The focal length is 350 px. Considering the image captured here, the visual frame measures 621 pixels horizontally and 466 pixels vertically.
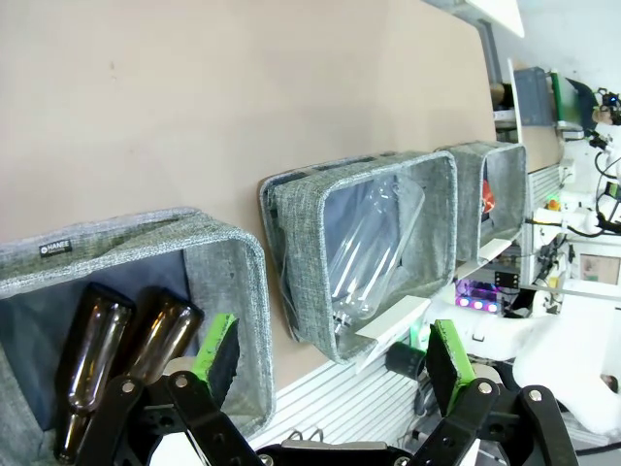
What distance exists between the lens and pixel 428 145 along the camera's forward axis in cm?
62.0

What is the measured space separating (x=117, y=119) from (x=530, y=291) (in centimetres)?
212.0

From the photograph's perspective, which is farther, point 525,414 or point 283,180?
point 283,180

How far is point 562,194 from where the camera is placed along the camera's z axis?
2167mm

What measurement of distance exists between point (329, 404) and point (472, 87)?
2.658 ft

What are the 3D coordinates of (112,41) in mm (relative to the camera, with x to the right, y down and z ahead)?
(-201, -199, 277)

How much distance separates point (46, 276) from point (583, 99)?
3.098 meters

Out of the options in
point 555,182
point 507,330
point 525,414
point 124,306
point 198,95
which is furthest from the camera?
point 555,182

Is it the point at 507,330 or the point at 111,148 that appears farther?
the point at 507,330

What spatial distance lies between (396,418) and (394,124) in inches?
32.20

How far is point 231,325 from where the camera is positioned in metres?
0.127

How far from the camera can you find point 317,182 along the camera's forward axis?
366 mm

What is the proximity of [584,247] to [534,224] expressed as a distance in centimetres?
128.9

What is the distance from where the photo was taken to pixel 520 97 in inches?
59.92

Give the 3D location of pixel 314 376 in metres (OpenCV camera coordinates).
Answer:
(0.009, 0.287, 0.696)

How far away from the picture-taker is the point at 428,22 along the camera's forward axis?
60.4 cm

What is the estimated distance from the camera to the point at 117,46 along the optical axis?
0.927 ft

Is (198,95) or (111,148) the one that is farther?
(198,95)

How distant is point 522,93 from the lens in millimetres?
1516

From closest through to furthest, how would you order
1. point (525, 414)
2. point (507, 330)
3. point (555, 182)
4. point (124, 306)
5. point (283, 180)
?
1. point (525, 414)
2. point (124, 306)
3. point (283, 180)
4. point (507, 330)
5. point (555, 182)

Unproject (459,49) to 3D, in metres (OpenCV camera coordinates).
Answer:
(0.347, -0.438, 0.688)

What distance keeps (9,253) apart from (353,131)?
459 millimetres

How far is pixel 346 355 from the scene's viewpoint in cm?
41.7
